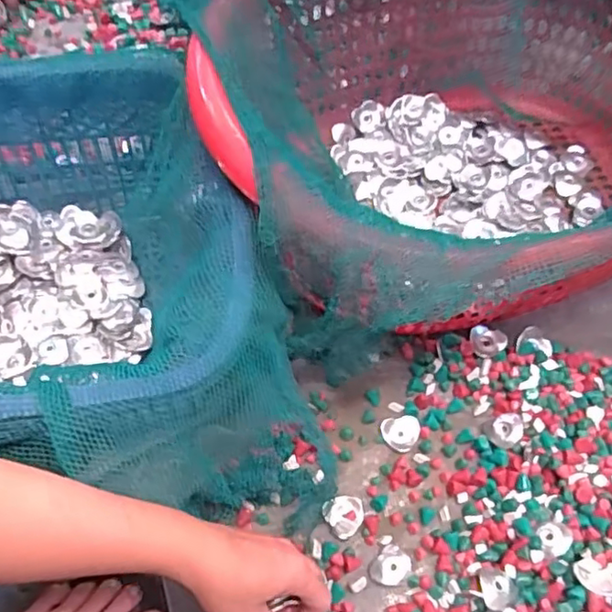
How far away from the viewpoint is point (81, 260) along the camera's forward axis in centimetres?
64.4

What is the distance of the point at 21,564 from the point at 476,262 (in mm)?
360

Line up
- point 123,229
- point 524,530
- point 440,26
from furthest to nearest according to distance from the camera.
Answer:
1. point 440,26
2. point 123,229
3. point 524,530

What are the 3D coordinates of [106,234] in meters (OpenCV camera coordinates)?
(-0.204, -0.070, 0.657)

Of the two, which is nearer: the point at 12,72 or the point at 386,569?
the point at 386,569

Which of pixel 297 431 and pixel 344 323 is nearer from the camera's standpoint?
pixel 344 323

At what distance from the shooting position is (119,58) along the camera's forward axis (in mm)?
602

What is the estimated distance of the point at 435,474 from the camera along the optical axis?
56.5 cm

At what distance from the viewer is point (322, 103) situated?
29.75 inches

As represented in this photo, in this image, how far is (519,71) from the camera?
788mm

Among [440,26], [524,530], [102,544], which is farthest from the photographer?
[440,26]

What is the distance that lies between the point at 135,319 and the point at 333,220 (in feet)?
0.79

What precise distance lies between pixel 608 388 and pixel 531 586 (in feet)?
0.72

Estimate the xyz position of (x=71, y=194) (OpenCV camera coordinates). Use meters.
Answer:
(-0.249, -0.114, 0.689)

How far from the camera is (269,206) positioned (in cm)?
46.2

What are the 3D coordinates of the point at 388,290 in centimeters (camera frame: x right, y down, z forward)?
(5.8, -0.9, 44.1)

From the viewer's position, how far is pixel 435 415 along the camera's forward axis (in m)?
0.60

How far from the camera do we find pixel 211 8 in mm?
584

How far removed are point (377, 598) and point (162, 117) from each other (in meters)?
0.48

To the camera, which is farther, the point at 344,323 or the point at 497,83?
the point at 497,83

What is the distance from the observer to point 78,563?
1.167 feet

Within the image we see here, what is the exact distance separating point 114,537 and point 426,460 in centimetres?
30.7

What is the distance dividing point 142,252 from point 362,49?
0.35m
